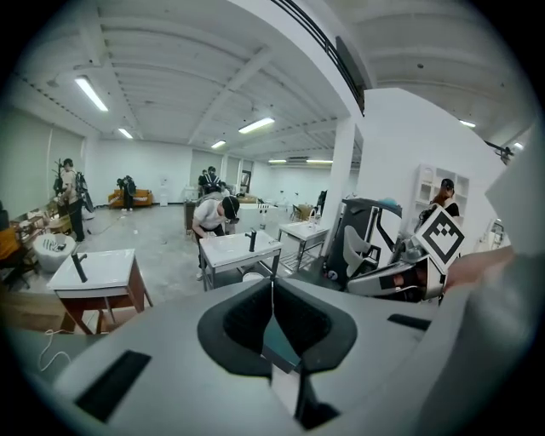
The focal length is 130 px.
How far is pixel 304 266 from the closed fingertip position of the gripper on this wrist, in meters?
2.033

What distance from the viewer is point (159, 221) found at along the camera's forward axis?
316.0 cm

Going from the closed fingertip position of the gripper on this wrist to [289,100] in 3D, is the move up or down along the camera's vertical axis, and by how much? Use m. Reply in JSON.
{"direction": "up", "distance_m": 2.275}

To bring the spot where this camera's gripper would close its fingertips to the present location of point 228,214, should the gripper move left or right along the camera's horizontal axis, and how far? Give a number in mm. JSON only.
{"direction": "left", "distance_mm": 448}

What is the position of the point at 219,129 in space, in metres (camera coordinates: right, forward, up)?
(-1.824, 3.719, 2.912)

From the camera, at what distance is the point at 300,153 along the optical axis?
5112 mm

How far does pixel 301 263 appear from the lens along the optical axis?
2022 millimetres

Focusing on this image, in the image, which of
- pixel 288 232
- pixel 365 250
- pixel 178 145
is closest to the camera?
pixel 365 250

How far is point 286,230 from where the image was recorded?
6.104 ft

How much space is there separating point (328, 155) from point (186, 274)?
5704mm

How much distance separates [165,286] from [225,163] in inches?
215.63

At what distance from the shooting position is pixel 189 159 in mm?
4833

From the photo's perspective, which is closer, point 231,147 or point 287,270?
point 287,270

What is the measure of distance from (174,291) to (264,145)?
17.947 feet

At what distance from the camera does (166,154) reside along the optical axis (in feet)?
13.724

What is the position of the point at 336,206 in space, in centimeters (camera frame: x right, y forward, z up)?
(106.4, 204.4, 15.9)

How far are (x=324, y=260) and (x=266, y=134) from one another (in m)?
4.162

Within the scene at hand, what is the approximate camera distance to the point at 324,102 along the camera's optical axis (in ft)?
6.064

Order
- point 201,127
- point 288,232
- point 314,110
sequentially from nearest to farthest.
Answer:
point 288,232 < point 314,110 < point 201,127

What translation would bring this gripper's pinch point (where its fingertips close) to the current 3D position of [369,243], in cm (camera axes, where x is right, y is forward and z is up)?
(112.8, 120.8, -27.0)

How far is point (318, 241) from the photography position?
1.985m

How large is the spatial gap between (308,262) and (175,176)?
236.71 inches

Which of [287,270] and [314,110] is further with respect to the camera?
[314,110]

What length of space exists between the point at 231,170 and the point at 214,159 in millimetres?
960

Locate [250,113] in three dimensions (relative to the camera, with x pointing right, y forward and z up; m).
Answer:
(-0.549, 2.653, 2.497)

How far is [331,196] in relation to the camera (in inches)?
82.52

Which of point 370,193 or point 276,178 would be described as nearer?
point 370,193
